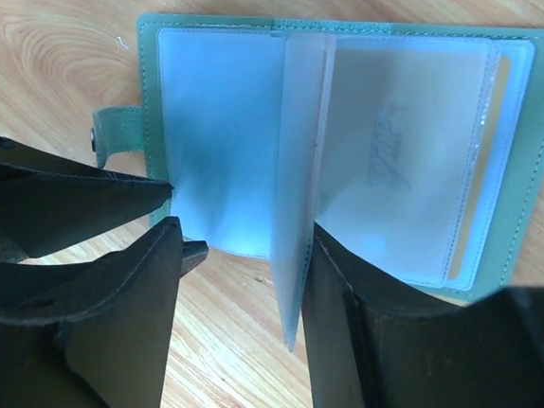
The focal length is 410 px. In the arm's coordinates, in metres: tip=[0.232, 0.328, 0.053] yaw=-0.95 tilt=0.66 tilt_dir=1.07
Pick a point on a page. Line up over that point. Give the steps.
Page: at (297, 181)
Spot straight below the gripper: (250, 196)
Error right in the image ≈ 0.027 m
Error up in the image ≈ 0.019 m
Image right, in the arm's axes = (cos(yaw), sin(yaw)) = (cos(-0.95), sin(-0.95)) = (0.582, -0.813)
Image up, in the arm's axes = (-sin(yaw), cos(yaw)) = (0.813, 0.582)
Move = error right · image right + error up · image up = 0.027 · (0.582, -0.813) + 0.019 · (0.813, 0.582) = (0.031, -0.011) m
New position = tip + move = (0.232, 0.328) + (0.031, -0.011) = (0.263, 0.317) m
Length of the move = √(0.031² + (-0.011)²) = 0.033 m
Lined up before moving (within 0.02 m)? 0.033 ≥ 0.02, so no
